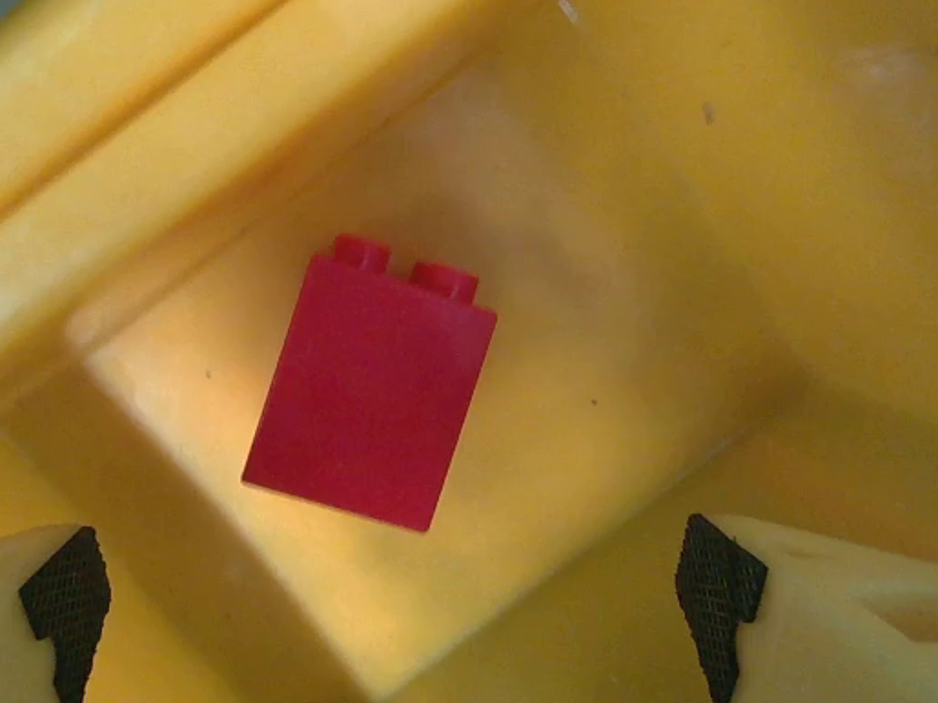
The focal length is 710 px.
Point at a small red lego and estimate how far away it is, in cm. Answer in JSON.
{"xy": [385, 352], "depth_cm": 11.3}
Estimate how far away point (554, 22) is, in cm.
14.0
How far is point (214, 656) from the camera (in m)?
0.151
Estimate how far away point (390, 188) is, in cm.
14.1
